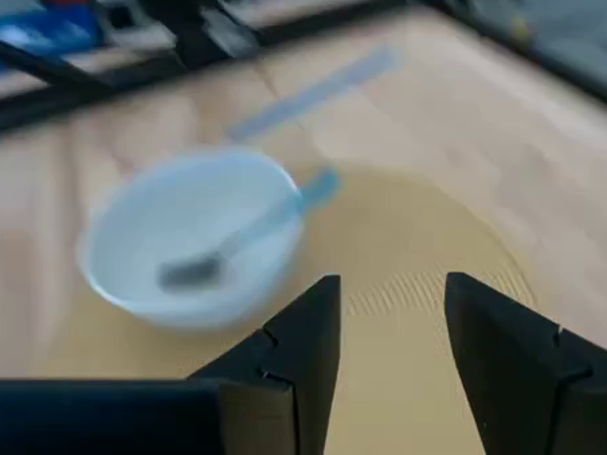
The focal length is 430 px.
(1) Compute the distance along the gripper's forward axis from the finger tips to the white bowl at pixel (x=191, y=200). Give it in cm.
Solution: 24 centimeters.
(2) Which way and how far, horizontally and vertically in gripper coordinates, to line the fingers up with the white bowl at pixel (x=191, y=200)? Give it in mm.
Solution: Left by 142 millimeters and down by 59 millimeters.
